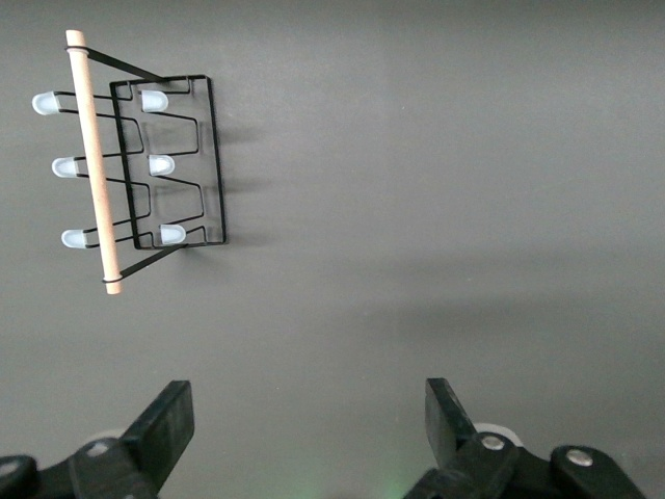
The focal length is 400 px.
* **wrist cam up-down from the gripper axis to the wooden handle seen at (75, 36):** Up: 24.0 cm.
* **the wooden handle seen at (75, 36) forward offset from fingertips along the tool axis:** 21.7 cm.
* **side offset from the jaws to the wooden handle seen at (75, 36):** Left: 22.5 cm.
